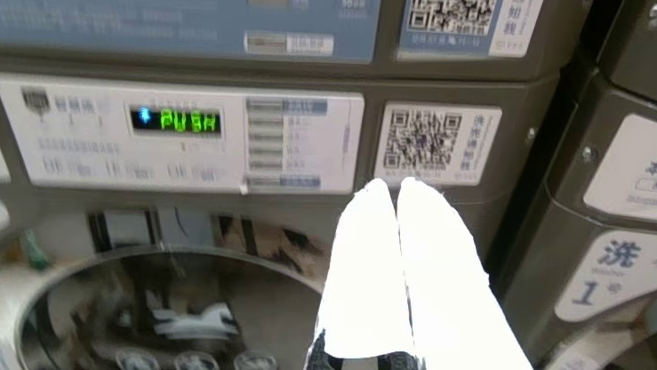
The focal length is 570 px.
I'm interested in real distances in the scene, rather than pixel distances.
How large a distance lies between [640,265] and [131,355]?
61.6 cm

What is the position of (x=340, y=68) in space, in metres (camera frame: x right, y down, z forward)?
(0.010, -0.089, 0.456)

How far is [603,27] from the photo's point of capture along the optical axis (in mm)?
487

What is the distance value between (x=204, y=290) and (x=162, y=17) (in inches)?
13.34

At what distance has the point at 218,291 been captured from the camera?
665mm

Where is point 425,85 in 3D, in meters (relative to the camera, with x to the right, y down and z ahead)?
(0.079, -0.080, 0.474)

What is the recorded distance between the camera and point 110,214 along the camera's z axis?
0.56m

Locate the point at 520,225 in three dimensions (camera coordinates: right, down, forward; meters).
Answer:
(0.215, 0.045, 0.640)

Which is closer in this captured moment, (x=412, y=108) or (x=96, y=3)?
(x=96, y=3)

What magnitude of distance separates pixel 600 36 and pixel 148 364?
64.5cm

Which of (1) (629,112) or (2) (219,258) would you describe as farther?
(2) (219,258)

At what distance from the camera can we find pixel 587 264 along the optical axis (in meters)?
0.60

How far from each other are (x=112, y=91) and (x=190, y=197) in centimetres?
12.3

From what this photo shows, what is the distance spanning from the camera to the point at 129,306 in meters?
0.68

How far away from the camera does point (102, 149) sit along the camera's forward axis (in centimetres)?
50.0

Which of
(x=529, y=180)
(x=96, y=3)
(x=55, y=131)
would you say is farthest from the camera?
(x=529, y=180)

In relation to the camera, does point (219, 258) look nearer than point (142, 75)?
No

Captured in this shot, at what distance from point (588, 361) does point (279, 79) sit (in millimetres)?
552

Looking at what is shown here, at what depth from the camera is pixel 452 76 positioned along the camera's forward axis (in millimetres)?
469

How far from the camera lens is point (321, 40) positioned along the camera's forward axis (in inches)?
17.25

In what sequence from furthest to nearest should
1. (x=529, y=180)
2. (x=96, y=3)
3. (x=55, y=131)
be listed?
(x=529, y=180) → (x=55, y=131) → (x=96, y=3)

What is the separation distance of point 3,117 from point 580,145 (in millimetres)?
499

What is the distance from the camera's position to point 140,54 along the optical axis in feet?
1.45
